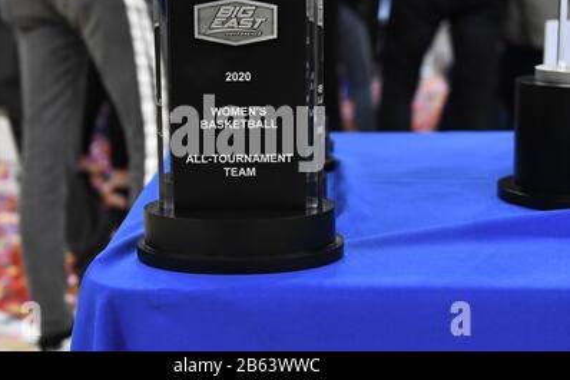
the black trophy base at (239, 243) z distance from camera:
1.185 meters
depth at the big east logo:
1.175 meters
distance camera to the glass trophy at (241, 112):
1.191 meters
